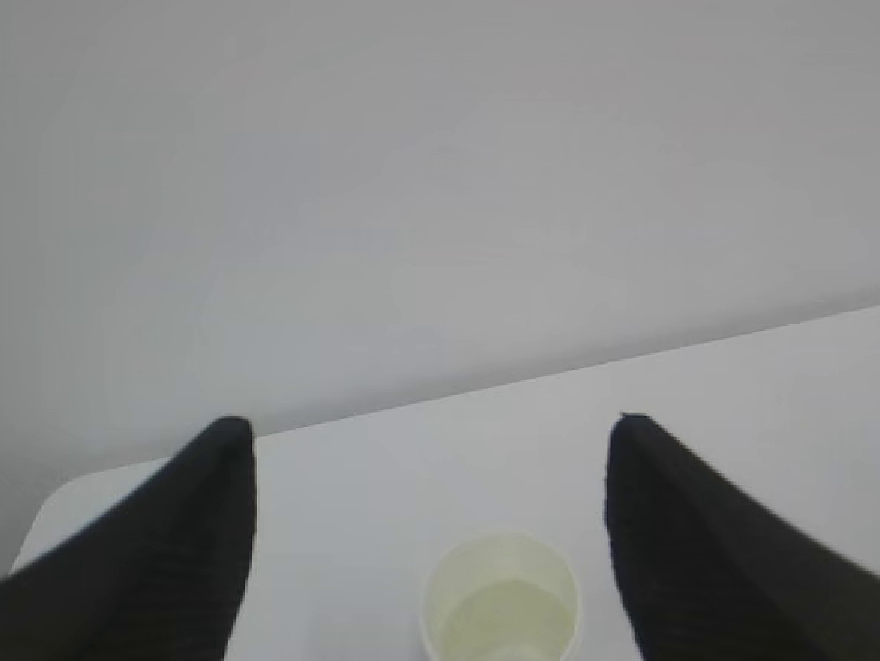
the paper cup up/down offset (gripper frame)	Down: 18.4 cm
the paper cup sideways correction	Right: 3.6 cm
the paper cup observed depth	34.0 cm
